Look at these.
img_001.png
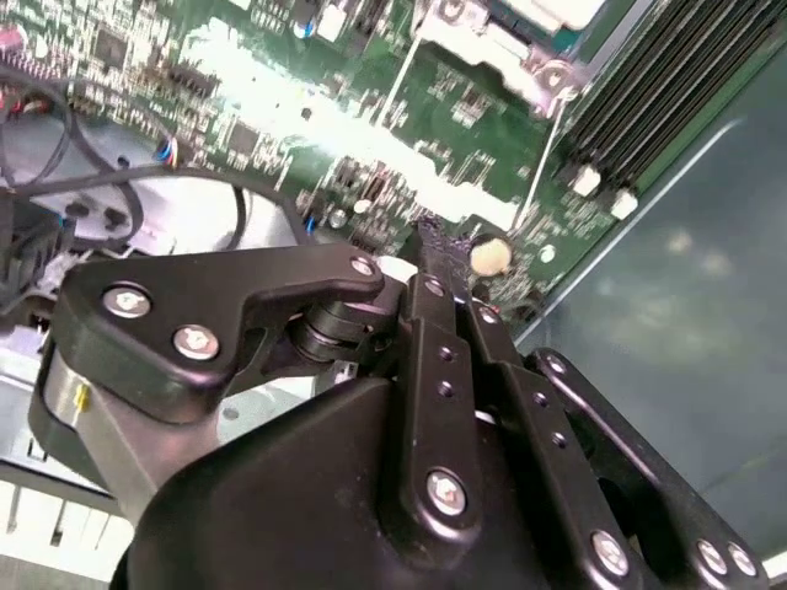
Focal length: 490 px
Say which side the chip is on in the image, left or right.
left

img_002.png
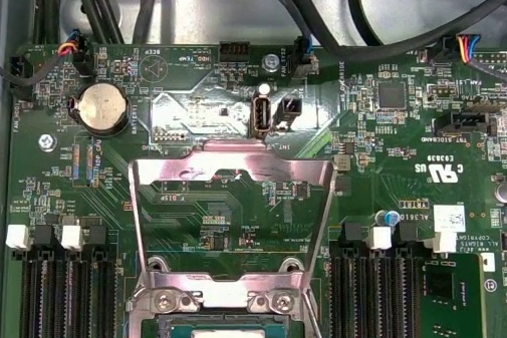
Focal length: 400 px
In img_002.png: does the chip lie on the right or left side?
right

